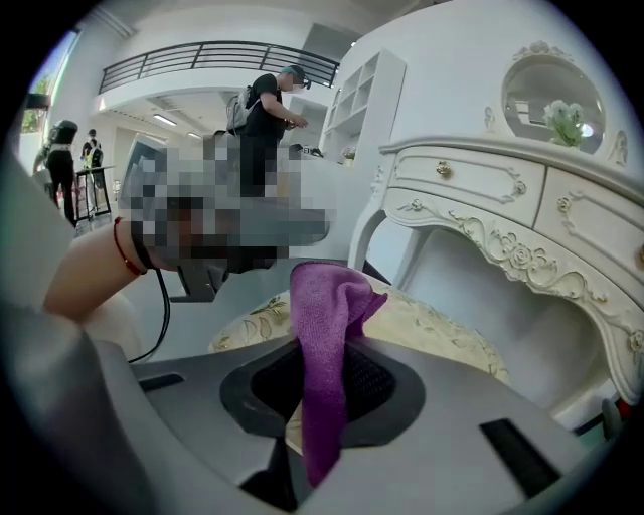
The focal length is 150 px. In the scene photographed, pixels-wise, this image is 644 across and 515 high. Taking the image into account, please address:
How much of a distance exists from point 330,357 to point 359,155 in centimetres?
118.7

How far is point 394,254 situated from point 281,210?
0.943 m

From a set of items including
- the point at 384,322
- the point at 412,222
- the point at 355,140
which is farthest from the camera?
the point at 355,140

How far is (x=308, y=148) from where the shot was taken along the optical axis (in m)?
1.013

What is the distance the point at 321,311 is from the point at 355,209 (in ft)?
3.760

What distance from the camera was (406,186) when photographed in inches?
13.93

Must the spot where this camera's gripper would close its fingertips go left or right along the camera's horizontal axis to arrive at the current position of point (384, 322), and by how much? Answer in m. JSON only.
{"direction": "right", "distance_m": 0.077}

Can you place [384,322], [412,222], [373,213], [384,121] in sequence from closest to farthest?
[384,322] → [412,222] → [373,213] → [384,121]

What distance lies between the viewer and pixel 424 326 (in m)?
0.160

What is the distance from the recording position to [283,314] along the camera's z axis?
5.68 inches

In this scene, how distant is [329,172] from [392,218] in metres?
0.749

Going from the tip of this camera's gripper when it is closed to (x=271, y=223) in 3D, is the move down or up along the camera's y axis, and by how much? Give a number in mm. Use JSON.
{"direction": "up", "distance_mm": 78}

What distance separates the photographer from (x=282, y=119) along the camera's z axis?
921 mm

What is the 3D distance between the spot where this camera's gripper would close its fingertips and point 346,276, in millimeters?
47

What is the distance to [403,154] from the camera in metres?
0.355

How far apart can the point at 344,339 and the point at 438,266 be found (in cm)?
78.8

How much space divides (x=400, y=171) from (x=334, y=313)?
0.439 meters

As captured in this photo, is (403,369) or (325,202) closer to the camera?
(403,369)

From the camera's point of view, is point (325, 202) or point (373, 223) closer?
point (373, 223)

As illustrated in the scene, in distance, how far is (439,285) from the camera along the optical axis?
2.088 ft

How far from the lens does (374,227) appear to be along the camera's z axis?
553 millimetres

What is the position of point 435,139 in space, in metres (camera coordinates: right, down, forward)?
(0.261, -0.276, 0.250)

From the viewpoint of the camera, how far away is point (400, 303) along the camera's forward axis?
197 mm

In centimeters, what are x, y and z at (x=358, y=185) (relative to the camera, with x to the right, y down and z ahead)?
(26.2, -53.3, 104.5)

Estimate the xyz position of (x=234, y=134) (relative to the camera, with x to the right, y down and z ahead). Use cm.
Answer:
(-68.3, -95.3, 87.9)

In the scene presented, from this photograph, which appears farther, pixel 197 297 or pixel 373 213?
pixel 373 213

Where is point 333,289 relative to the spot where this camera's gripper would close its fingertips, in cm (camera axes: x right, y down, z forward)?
(1.4, -3.0, 0.0)
